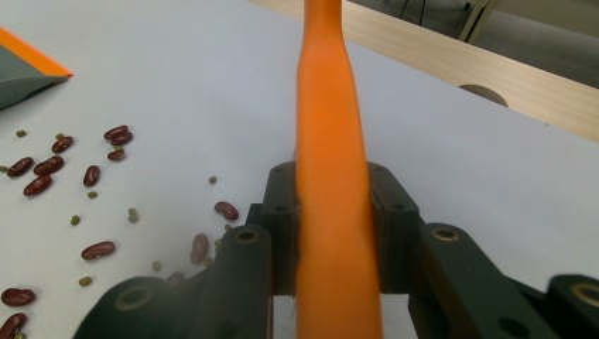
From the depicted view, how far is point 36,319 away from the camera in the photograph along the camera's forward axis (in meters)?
0.150

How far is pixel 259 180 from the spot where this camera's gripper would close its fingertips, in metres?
0.092

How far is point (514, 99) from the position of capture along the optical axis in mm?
271

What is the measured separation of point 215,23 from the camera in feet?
0.977

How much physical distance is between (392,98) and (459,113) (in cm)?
5.2

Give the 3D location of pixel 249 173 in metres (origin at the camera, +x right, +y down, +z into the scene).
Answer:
(-0.032, 0.003, 0.200)

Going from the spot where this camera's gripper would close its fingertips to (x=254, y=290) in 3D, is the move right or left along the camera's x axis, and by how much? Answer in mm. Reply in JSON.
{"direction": "left", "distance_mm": 17}

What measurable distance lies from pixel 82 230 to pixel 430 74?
300 millimetres

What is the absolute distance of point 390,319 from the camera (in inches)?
6.03

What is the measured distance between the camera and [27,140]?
21.3cm

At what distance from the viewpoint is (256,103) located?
0.776ft

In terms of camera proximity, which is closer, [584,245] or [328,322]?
[328,322]

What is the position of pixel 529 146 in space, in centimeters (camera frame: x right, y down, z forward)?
(16.5, -1.6, 21.8)

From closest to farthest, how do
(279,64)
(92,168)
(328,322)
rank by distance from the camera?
1. (328,322)
2. (92,168)
3. (279,64)

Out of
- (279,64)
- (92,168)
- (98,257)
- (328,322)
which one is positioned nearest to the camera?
(328,322)

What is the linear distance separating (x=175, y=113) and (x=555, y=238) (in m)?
0.261

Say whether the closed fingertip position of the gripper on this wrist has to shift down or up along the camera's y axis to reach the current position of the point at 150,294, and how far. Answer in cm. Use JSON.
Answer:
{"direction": "down", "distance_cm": 1.8}

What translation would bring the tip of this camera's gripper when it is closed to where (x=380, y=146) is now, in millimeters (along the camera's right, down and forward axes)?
(48, -22, 103)

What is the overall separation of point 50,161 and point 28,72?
101 millimetres

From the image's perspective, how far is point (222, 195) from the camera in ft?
0.626

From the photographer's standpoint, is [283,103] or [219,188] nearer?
[219,188]

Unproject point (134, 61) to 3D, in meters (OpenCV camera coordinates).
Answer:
(-0.142, -0.093, 0.264)

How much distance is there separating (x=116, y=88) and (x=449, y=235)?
263 millimetres

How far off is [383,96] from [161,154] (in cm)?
17.1

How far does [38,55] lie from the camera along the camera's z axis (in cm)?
26.1

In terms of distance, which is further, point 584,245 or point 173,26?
point 173,26

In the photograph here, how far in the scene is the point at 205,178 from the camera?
0.198 metres
